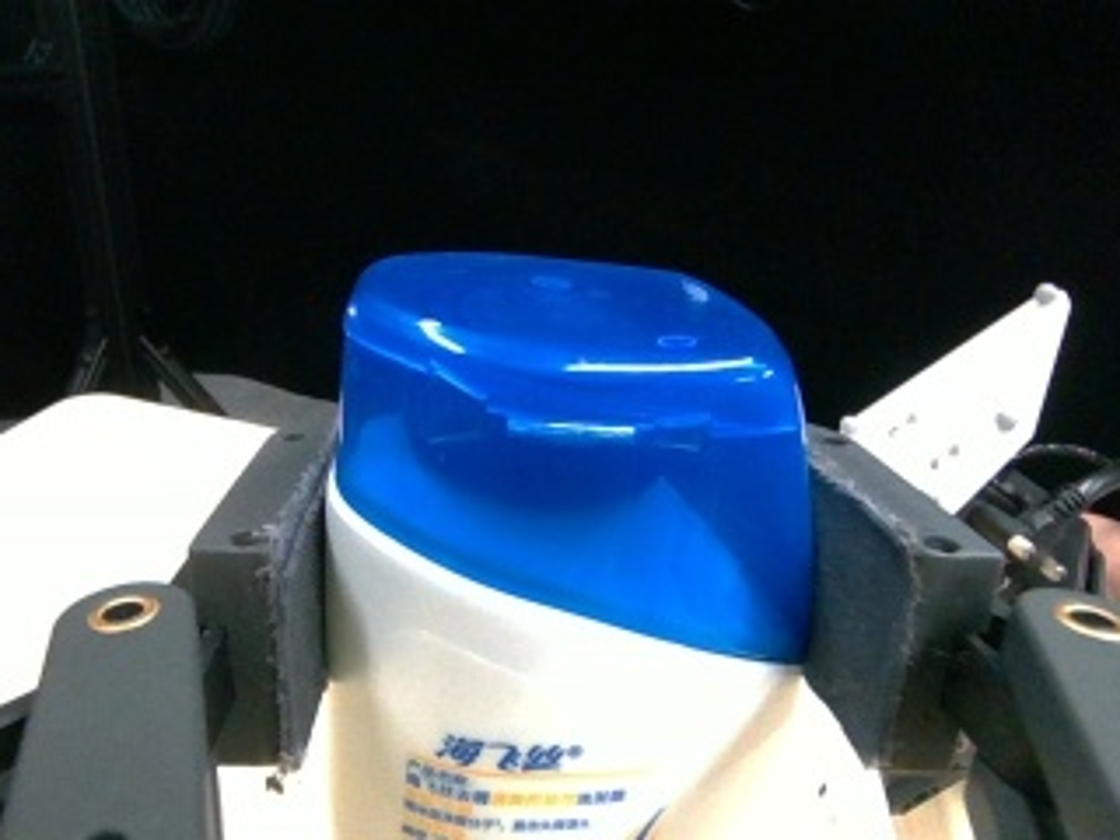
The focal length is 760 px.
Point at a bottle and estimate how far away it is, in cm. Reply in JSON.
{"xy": [572, 498], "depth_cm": 7.2}
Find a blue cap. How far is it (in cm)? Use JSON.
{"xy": [572, 453], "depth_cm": 7.1}
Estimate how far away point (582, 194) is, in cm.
114.0
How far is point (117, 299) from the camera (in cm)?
133.9
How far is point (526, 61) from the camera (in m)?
1.09
